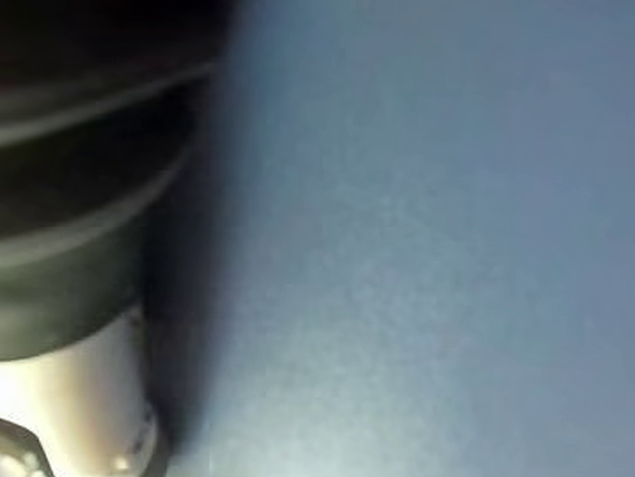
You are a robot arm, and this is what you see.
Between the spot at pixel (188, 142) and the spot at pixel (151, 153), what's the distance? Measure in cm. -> Straight line: 0.5 cm.
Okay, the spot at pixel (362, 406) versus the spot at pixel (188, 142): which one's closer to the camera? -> The spot at pixel (188, 142) is the nearer one.
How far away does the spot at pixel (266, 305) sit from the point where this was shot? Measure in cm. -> Somewhere near 8.6 cm.
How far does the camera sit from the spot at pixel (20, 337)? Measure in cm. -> Its depth is about 7.1 cm.
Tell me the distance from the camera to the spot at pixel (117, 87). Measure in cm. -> Estimated at 5.6 cm.
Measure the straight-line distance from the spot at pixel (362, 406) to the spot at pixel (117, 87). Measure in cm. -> About 5.9 cm.
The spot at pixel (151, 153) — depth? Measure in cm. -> 6.3 cm or so.
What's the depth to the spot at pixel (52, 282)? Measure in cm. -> The camera is 6.6 cm from the spot at pixel (52, 282).
